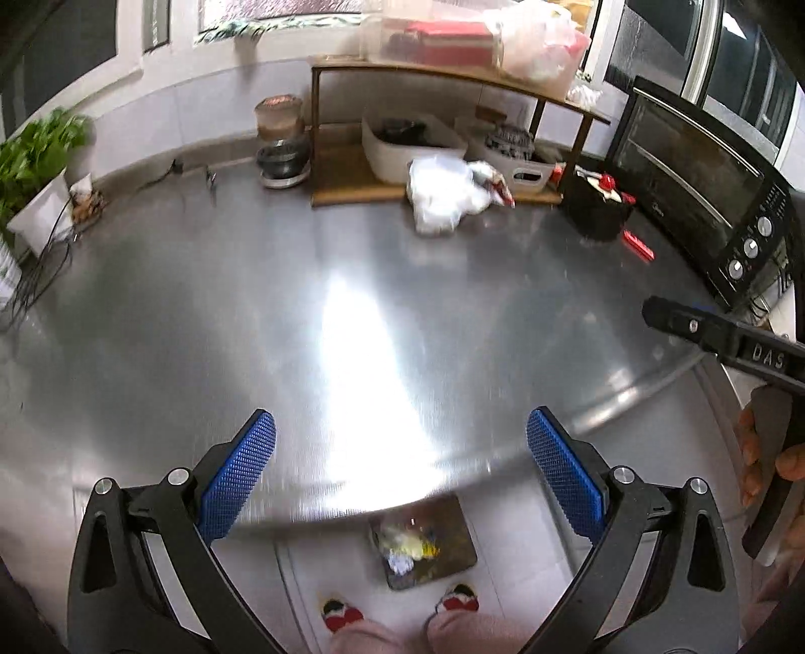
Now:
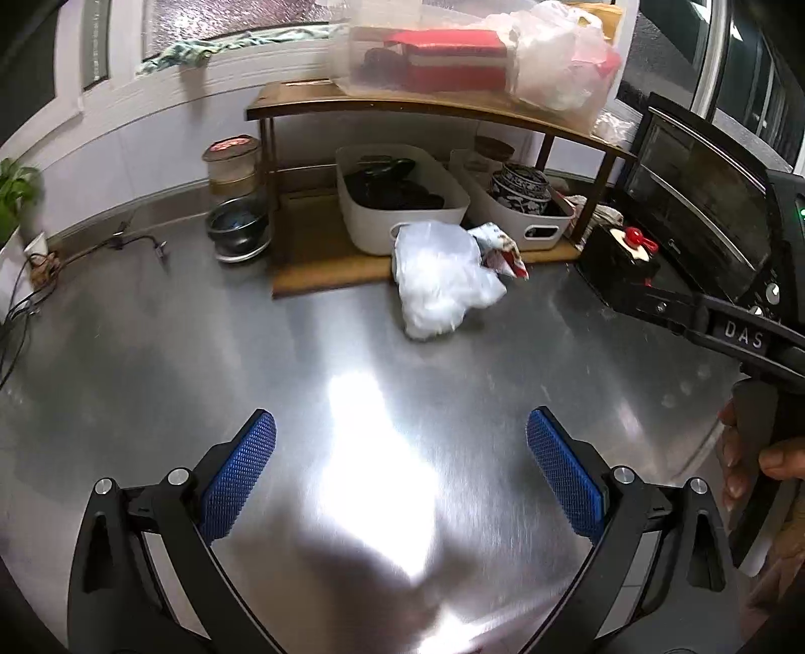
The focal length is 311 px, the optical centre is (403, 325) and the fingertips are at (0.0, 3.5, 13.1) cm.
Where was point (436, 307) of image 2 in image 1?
[440, 208]
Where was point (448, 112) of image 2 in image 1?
[449, 77]
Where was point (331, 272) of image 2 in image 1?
[359, 192]
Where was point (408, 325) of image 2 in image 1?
[418, 222]
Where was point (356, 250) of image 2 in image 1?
[379, 180]
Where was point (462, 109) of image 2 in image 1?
[459, 76]
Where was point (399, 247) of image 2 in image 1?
[413, 171]
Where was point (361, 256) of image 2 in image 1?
[382, 184]
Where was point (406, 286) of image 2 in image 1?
[417, 193]
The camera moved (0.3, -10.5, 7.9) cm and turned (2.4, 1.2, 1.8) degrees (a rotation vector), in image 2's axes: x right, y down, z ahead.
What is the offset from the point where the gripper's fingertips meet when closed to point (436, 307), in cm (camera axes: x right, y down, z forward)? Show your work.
In image 1: (440, 208)
Lens distortion: too large to triangulate
Estimated depth ≈ 26.2 cm
Right of the camera = (x − centre x) × depth ÷ focal length = (436 − 403) × 26.2 ÷ 311 = 2.8 cm
Down from the camera = (y − centre y) × depth ÷ focal length = (307 − 325) × 26.2 ÷ 311 = -1.5 cm
From the fingertips = (right, down, depth) − fingertips = (2.8, -1.5, 26.2) − (0.0, 3.5, 13.1) = (2.8, -5.0, 13.1) cm
Between the fingers? no
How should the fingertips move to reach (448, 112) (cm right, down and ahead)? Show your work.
In image 1: (449, 77)
Lens distortion: too large to triangulate
Estimated depth ≈ 20.6 cm
Right of the camera ≈ 3.6 cm
Down from the camera ≈ -17.2 cm
From the fingertips = (right, down, depth) − fingertips = (3.6, -17.2, 20.6) − (0.0, 3.5, 13.1) = (3.6, -20.7, 7.5) cm
Between the fingers? no
